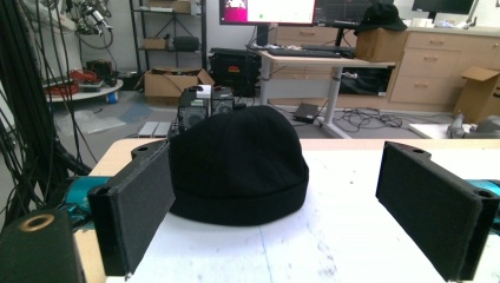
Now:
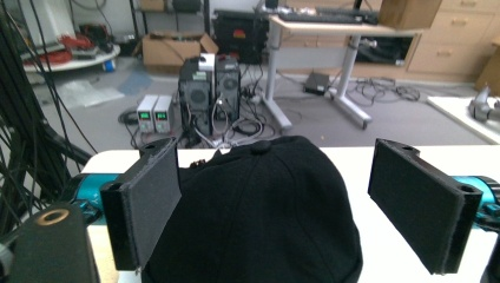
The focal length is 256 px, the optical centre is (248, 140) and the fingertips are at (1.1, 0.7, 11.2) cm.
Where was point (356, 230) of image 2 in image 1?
[303, 162]
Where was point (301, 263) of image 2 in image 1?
[265, 173]
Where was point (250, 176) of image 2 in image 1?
[231, 118]
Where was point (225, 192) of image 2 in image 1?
[212, 132]
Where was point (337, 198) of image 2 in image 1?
[289, 138]
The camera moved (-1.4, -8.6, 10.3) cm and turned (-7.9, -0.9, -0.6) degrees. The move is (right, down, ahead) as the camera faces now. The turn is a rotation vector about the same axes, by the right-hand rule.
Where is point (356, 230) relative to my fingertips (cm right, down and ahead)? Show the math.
Match in image 1: (303, 162)
Lens distortion: small
With the camera's turn undone = (303, 162) rotated by (7.9, 0.9, 0.6) degrees = (307, 127)
Disparity in y = 127 - 230 = -103 px
Pixels from centre = 127 - 140 = -13 px
Depth = (focal length · move down - pixels from centre · move ahead) / disparity = (256 · (-8.6) - (-13) · 10.3) / (-103) = (-2201.6 - (-133.9)) / (-103) = -2067.7 / (-103) = 20.1 cm
Right of the camera = (x - centre x) · depth / focal length = (356 - 248) · 20.1 / 256 = 8.5 cm
Down from the camera = (y - centre y) · depth / focal length = (230 - 140) · 20.1 / 256 = 7.1 cm
Offset = (right, down, depth) - fingertips = (8.5, 7.1, 20.1) - (1.1, 0.7, 11.2) = (7.4, 6.4, 8.9) cm
Between the fingers? no
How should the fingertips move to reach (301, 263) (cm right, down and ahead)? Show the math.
Match in image 1: (265, 173)
Lens distortion: small
With the camera's turn undone = (265, 173) rotated by (7.9, 0.9, 0.6) degrees = (269, 138)
Disparity in y = 138 - 263 = -125 px
Pixels from centre = 138 - 140 = -2 px
Depth = (focal length · move down - pixels from centre · move ahead) / disparity = (256 · (-8.6) - (-2) · 10.3) / (-125) = (-2201.6 - (-20.6)) / (-125) = -2181 / (-125) = 17.4 cm
Right of the camera = (x - centre x) · depth / focal length = (301 - 248) · 17.4 / 256 = 3.6 cm
Down from the camera = (y - centre y) · depth / focal length = (263 - 140) · 17.4 / 256 = 8.4 cm
Offset = (right, down, depth) - fingertips = (3.6, 8.4, 17.4) - (1.1, 0.7, 11.2) = (2.5, 7.7, 6.2) cm
Between the fingers? no
